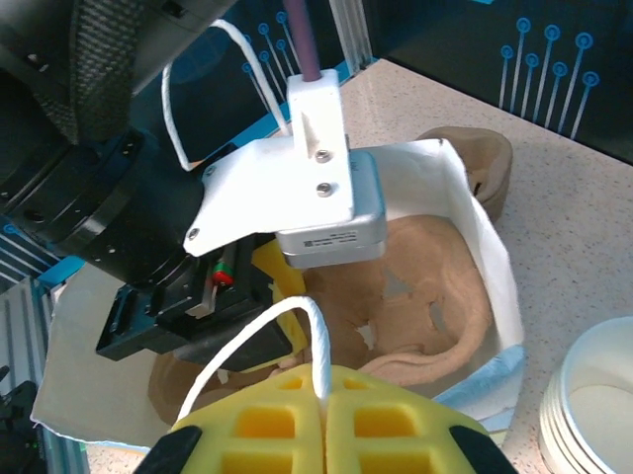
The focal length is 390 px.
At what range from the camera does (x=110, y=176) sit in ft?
0.45

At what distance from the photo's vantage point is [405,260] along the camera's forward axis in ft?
0.82

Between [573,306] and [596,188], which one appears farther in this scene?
[596,188]

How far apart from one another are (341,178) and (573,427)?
0.16 meters

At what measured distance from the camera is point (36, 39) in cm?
9.5

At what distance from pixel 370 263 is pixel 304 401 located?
19.0cm

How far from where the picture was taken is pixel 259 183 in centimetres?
15.2

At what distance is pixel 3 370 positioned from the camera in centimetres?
52.6

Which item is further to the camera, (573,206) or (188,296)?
(573,206)

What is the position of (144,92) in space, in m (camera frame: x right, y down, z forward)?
(-0.270, -0.232, 0.599)

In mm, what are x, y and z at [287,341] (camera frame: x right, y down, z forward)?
(-15, 49, 188)

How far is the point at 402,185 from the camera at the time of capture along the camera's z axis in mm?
217

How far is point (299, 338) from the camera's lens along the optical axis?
0.21 meters

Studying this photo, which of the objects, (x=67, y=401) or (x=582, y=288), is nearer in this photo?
(x=67, y=401)

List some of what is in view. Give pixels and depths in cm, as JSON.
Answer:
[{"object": "carrier", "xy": [425, 277], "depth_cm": 25.1}, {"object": "bag", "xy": [490, 257], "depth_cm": 16.5}]

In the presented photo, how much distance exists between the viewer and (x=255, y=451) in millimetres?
57

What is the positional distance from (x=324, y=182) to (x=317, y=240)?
0.02 metres

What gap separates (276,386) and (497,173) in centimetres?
37.1
